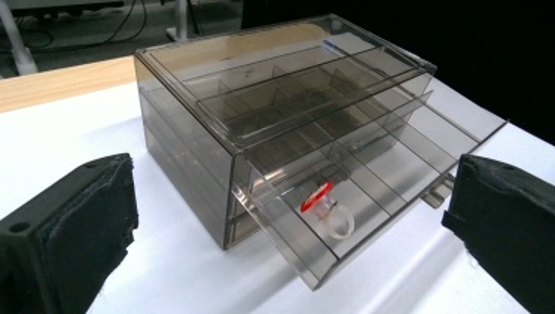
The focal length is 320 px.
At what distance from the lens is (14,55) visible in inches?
53.84

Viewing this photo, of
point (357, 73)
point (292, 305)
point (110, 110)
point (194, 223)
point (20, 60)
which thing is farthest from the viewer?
point (20, 60)

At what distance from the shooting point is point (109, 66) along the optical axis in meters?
0.43

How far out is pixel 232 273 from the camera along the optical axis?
236 mm

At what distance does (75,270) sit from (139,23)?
2.17 meters

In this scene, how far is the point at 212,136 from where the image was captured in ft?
0.61

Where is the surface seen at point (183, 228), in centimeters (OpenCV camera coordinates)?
(-7.5, 5.7, 25.5)

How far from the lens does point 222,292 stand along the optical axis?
0.22 meters

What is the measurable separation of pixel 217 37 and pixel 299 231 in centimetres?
18.6

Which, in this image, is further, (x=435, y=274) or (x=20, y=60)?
(x=20, y=60)

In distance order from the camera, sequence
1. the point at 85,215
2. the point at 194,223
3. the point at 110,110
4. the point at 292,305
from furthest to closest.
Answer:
the point at 110,110 > the point at 194,223 > the point at 292,305 > the point at 85,215

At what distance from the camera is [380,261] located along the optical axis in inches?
10.43

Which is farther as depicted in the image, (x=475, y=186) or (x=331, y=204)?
(x=331, y=204)

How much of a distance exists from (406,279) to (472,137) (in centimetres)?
13.5

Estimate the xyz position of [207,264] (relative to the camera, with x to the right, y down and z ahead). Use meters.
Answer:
(-0.052, 0.080, 0.237)

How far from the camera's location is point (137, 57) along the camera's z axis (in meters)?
0.24

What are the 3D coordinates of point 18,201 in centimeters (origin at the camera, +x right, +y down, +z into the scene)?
(-20.3, 3.5, 24.7)

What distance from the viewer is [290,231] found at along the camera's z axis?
0.17 metres

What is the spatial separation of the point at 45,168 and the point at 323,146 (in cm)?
23.8

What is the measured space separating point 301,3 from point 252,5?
23.1 cm

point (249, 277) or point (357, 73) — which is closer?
point (249, 277)

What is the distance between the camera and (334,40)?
36.1 cm
